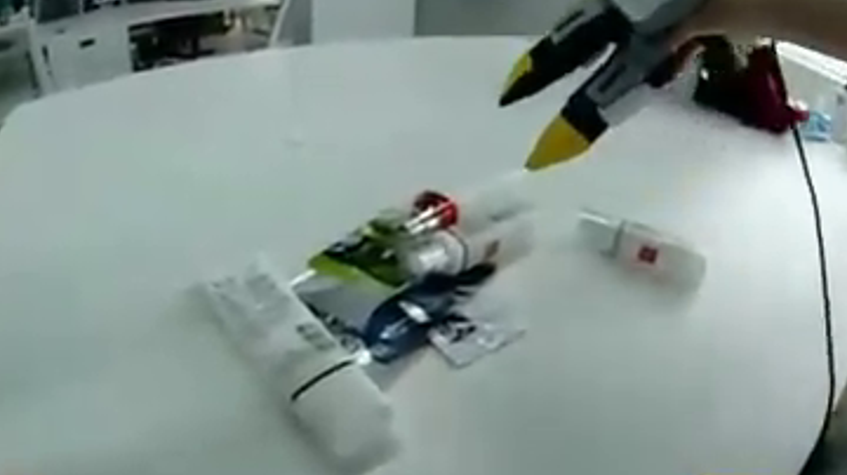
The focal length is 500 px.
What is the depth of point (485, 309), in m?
0.34
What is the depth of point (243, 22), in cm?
314.2
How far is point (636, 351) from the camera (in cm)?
31.0
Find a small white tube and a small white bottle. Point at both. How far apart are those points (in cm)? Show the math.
Small white tube: at (316, 377), depth ~ 24.9 cm
Small white bottle: at (645, 250), depth ~ 37.9 cm
Difference in the image plane ~ 26.2 cm
Depth difference = 37.9 - 24.9 = 13.0 cm
Distance = sqrt(difference in the image plane**2 + depth difference**2) = sqrt(26.2**2 + 13.0**2) = 29.2 cm
